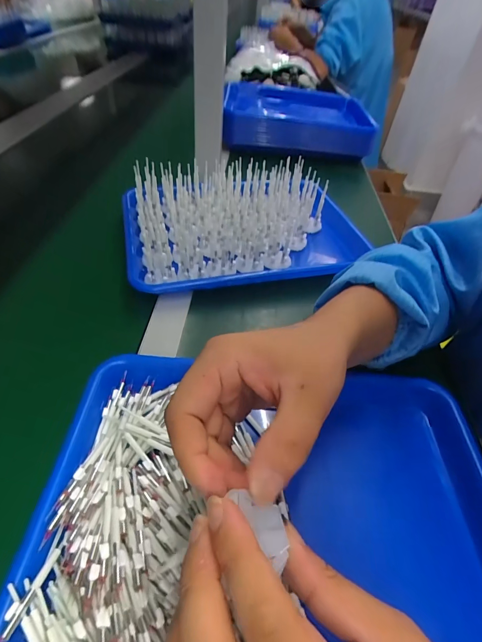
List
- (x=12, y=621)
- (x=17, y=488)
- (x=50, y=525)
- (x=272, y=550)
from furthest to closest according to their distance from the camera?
1. (x=17, y=488)
2. (x=50, y=525)
3. (x=12, y=621)
4. (x=272, y=550)

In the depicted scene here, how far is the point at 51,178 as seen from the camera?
145.3cm

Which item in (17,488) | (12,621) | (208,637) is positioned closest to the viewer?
(208,637)

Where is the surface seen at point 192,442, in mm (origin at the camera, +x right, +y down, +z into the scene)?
(-24, 60, 166)

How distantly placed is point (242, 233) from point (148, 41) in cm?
134.6

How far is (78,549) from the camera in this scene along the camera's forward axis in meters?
0.206

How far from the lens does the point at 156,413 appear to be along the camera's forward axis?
28.4 centimetres

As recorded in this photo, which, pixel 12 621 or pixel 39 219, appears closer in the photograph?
pixel 12 621

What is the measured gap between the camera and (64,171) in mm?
1429

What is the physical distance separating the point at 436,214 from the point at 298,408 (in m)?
2.329

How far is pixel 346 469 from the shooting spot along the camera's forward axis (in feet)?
1.024

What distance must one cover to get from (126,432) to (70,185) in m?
1.533

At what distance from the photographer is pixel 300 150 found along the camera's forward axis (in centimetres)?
73.9

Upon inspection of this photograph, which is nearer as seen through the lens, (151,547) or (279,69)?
(151,547)

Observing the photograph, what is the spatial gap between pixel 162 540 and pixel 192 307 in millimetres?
246

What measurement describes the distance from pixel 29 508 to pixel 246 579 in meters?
0.743

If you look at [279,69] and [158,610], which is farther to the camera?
[279,69]

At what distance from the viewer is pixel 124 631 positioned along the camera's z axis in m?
0.182

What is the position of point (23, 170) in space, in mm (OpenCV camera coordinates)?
(-904, -624, 1402)

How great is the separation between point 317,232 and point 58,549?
49.2cm

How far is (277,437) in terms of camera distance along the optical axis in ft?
0.517

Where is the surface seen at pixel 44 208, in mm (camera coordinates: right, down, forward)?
(-885, -504, 1515)

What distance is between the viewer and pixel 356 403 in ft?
1.069
